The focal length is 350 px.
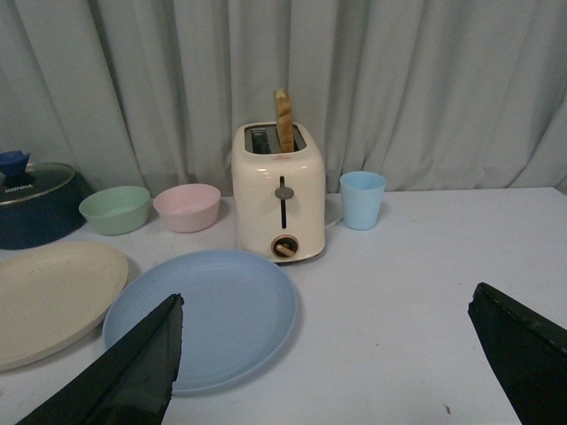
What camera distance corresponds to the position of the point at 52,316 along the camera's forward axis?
44.6 cm

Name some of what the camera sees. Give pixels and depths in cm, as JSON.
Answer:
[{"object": "beige plate", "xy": [49, 297], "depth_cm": 47.7}, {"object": "blue plate", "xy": [208, 313], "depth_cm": 44.6}]

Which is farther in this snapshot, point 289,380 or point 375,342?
point 375,342

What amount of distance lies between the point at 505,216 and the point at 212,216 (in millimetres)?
533

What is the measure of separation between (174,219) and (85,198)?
186mm

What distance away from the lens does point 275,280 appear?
0.480 meters

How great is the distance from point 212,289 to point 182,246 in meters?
0.130

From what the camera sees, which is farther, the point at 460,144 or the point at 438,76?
the point at 460,144

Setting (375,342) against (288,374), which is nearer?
(288,374)

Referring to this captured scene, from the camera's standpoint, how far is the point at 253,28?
21.69 inches

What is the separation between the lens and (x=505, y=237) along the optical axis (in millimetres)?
586

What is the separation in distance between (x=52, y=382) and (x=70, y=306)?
11.2 centimetres

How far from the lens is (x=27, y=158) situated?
0.585 metres

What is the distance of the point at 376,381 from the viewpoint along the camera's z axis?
1.203 feet

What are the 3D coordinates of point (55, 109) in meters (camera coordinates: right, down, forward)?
(-0.403, -0.190, 0.616)

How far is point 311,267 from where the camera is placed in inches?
20.83

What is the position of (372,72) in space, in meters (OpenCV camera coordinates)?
(0.145, -0.237, 0.574)

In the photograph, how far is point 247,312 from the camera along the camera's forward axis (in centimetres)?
44.6
